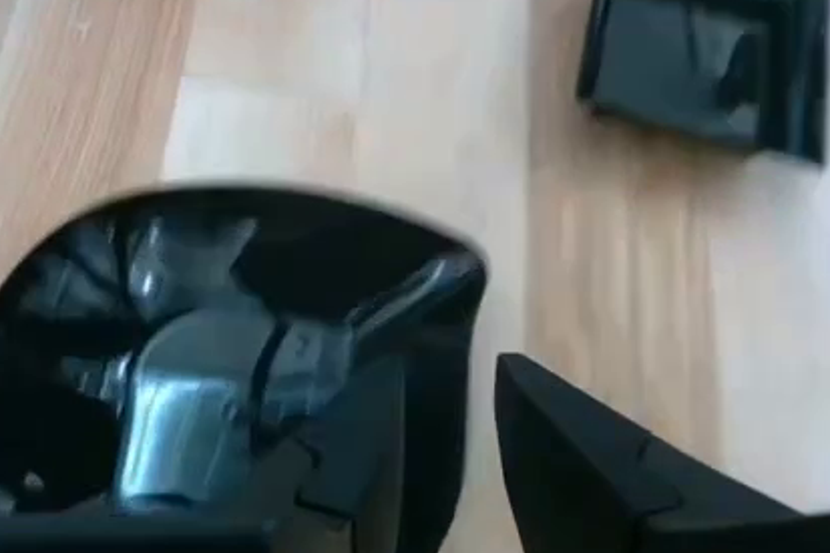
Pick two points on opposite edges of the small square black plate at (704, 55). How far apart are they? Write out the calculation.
Physical size ≈ 6.3 cm
Opposite edges: (594, 6), (825, 68)
Size in pixels = √((825 - 594)² + (68 - 6)²) = 239 px
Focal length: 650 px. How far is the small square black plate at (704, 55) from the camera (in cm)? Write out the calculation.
Distance from the camera = focal length × physical size / size in pixels = 650 × 6.3 / 239 = 17.1 cm
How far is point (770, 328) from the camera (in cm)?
15.7
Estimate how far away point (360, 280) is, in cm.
12.5
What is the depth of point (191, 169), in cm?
15.3
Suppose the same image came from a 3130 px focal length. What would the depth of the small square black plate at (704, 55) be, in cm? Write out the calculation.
Distance from the camera = focal length × physical size / size in pixels = 3130 × 6.3 / 239 = 82.5 cm
